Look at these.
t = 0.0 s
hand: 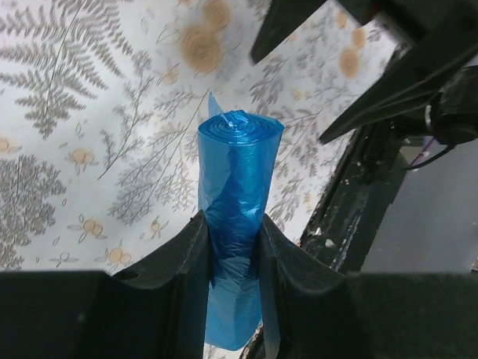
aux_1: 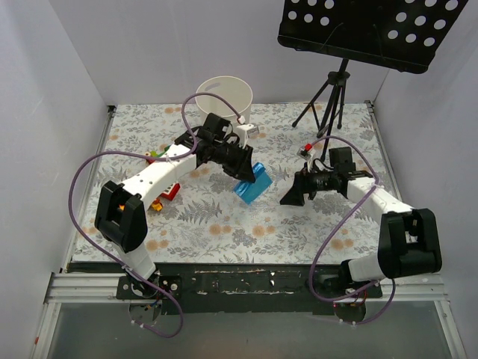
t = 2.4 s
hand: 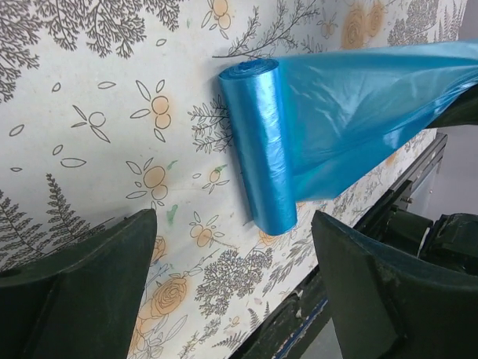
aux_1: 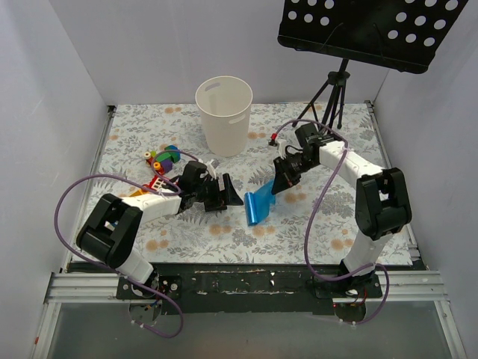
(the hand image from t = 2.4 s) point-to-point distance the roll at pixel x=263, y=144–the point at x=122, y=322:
11 centimetres
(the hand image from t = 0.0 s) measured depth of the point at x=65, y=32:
24 centimetres
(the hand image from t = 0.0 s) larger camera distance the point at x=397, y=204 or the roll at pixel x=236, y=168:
The point at x=397, y=204
